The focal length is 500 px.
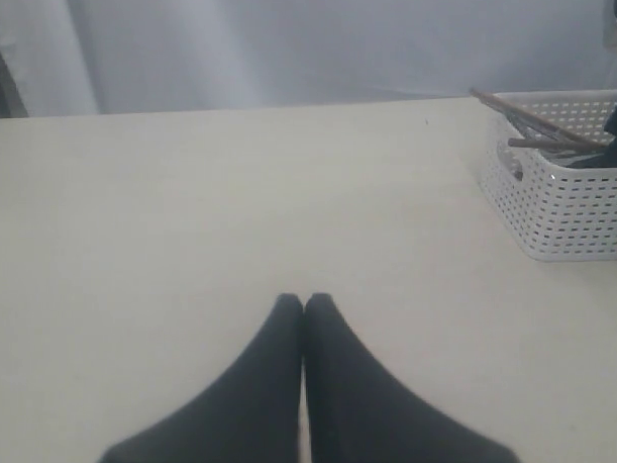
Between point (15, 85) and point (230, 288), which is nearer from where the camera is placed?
point (230, 288)

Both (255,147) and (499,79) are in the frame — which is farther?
(499,79)

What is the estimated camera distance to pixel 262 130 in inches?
24.02

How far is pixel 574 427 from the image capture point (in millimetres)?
293

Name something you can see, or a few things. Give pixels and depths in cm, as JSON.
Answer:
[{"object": "basket", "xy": [571, 209], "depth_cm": 37.2}]

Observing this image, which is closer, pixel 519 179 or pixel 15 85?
pixel 519 179

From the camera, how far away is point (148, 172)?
1.741 feet

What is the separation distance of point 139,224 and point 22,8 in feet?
1.172

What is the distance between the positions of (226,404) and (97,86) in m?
0.691

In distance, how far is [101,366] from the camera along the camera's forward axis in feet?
1.086

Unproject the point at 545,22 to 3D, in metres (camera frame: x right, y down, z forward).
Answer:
(0.323, -0.284, 0.671)

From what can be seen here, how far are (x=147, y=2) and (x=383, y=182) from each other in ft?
1.219

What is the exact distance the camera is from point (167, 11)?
2.010ft

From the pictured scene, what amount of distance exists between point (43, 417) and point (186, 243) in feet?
0.561

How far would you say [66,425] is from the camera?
0.298 meters

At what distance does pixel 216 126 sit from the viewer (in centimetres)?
62.0

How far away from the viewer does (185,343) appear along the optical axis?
0.344 m

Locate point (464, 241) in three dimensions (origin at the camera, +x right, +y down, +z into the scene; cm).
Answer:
(13.4, 0.8, 43.0)
